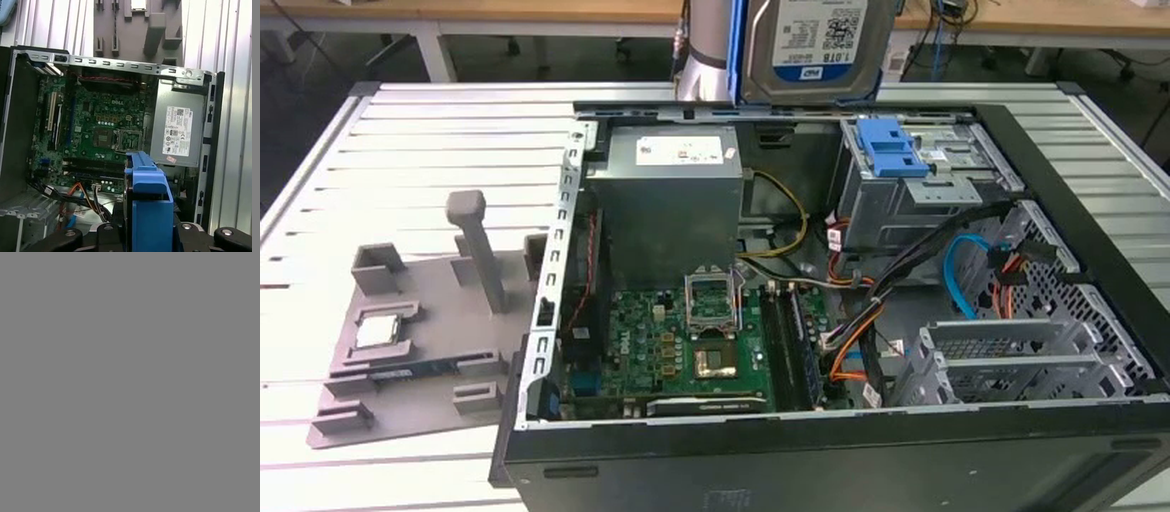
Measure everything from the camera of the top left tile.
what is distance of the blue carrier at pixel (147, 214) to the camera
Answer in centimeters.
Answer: approximately 11.2 centimeters
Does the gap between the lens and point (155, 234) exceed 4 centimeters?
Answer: yes
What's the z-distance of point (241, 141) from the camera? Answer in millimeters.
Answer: approximately 516 millimeters
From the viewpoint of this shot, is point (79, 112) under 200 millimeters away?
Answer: no
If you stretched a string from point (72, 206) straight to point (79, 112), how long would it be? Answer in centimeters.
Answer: approximately 20.2 centimeters
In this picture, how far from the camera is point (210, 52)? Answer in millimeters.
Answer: approximately 525 millimeters
